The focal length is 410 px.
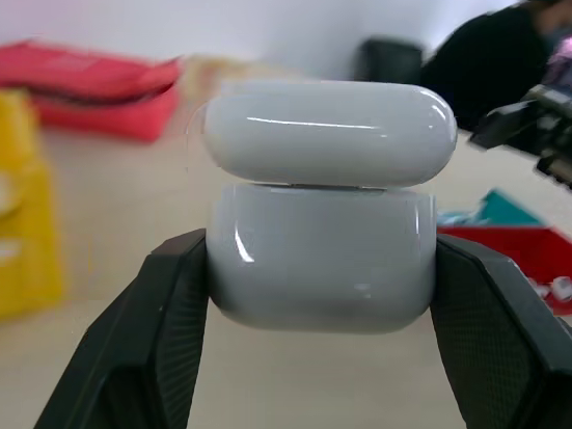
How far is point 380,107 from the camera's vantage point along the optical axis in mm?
81

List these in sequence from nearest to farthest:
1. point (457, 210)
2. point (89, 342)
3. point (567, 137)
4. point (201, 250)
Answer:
point (89, 342) → point (201, 250) → point (567, 137) → point (457, 210)

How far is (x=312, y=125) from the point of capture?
8.0cm

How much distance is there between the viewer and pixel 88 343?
6.3cm

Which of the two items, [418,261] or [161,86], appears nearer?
[418,261]

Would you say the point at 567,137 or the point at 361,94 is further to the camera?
the point at 567,137

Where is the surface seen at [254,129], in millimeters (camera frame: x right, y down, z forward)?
(-6, -17, 80)

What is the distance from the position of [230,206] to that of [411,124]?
4.0cm

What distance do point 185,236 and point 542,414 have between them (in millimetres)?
75

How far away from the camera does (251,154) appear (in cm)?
8.1

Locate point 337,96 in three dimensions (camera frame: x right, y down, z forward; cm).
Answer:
(1.0, -2.4, 8.2)

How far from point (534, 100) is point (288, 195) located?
262 mm

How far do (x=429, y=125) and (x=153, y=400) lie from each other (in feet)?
0.228

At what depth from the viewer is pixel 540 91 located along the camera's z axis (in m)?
0.273

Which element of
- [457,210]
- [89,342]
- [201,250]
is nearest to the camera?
[89,342]

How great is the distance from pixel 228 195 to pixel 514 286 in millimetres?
57

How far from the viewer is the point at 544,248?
1.163 ft

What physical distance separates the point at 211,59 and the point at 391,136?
815mm

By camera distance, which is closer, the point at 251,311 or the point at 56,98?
the point at 251,311

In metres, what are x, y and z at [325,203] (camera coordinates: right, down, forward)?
(0.008, -0.002, 0.085)

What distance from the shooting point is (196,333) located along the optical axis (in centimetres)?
8.0

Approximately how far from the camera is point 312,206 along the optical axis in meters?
0.085

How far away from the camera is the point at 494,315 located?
6.6 cm
